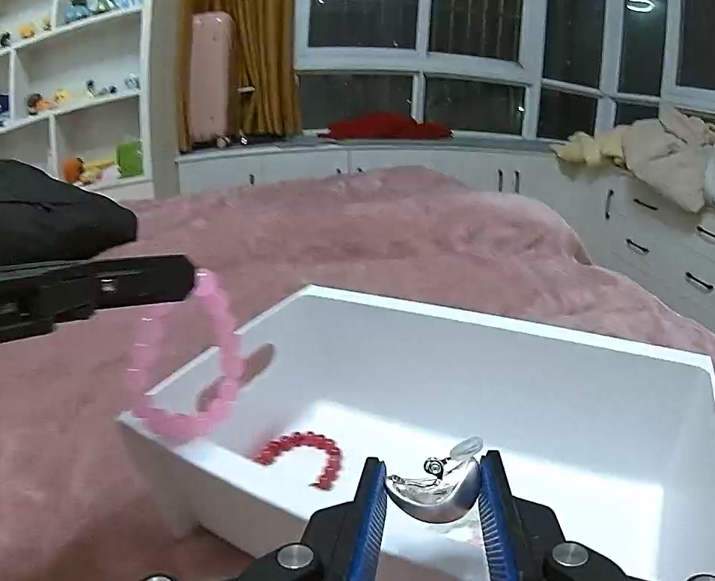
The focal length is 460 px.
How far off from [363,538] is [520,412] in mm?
223

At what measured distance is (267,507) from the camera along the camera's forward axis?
16.2 cm

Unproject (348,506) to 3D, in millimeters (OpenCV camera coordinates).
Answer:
(-3, 47, 93)

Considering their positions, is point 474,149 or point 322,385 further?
point 474,149

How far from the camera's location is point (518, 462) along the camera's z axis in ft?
0.933

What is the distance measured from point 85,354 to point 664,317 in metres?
0.661

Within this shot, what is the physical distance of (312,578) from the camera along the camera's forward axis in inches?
2.74

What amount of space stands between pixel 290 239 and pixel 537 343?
17.85 inches

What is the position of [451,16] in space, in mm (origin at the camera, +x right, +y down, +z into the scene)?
(435, -1507, 2155)

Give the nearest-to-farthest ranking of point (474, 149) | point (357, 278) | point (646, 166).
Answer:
point (357, 278) → point (646, 166) → point (474, 149)

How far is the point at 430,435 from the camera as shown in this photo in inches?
12.63

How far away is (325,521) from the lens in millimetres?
89

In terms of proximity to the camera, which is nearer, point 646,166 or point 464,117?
point 646,166

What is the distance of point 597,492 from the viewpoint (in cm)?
24.8

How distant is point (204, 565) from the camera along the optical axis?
0.741 feet

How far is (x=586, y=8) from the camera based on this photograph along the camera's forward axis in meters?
2.155

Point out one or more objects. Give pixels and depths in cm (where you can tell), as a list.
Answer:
- pink bead bracelet (188, 370)
- silver earring (431, 497): 10.7 cm

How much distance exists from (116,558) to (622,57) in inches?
118.92
